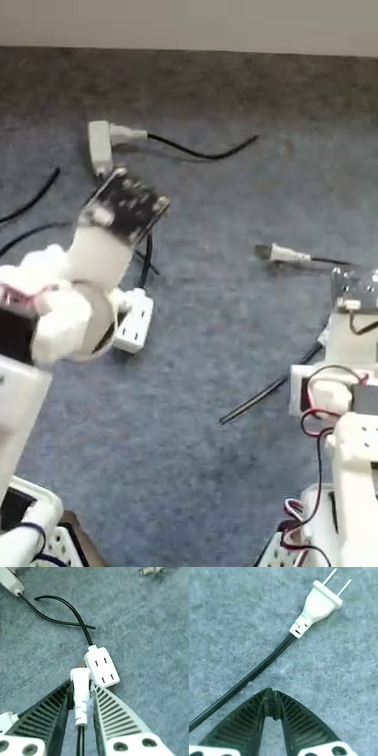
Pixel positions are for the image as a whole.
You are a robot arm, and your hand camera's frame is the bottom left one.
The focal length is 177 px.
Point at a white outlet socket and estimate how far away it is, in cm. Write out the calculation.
Position in the image: (101, 665)
Edges: (91, 645), (109, 686)
Size in pixels = sqrt((109 - 91)^2 + (686 - 645)^2) = 45 px
Actual size: about 5.9 cm
Distance from the camera = focal length * actual size / size in pixels = 177 * 5.9 / 45 = 23.2 cm
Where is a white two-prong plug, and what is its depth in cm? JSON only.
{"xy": [80, 703], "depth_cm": 12.4}
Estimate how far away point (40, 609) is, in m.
0.29
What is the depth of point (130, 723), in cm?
8.9
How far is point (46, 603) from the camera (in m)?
0.29
